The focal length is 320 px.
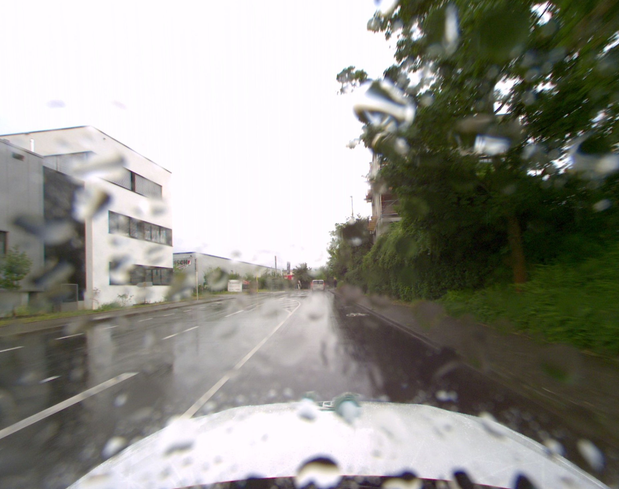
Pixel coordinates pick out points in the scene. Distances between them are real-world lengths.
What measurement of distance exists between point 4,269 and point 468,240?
57.7ft

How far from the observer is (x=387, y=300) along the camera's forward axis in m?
18.9

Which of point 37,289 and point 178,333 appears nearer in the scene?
point 178,333

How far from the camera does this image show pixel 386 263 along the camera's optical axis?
18074 mm

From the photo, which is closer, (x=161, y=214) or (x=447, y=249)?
(x=447, y=249)

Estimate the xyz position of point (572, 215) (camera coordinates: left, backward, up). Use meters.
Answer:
(-6.83, -8.16, 0.72)

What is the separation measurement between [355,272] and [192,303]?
1574 cm

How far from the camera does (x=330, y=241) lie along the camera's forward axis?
195 ft

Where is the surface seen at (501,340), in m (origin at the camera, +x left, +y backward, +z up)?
(-3.93, -6.25, -1.94)

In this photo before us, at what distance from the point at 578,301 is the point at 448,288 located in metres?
6.89

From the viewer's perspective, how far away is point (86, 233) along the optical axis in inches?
905

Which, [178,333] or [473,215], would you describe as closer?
[473,215]

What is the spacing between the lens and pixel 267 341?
8023 mm

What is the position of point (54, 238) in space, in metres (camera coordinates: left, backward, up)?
(15.48, -20.84, 0.25)

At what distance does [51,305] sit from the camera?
1625 centimetres

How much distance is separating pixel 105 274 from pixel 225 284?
22.3 m

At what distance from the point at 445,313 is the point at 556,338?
5.30 metres

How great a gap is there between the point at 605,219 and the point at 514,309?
10.1ft

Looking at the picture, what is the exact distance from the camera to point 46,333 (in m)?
10.8

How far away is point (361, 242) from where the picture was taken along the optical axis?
3292 centimetres

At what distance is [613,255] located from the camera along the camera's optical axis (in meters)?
5.97

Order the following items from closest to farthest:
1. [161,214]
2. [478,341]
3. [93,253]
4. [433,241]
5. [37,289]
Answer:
[478,341] < [433,241] < [37,289] < [93,253] < [161,214]

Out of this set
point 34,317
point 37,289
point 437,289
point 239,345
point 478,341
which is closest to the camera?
point 478,341
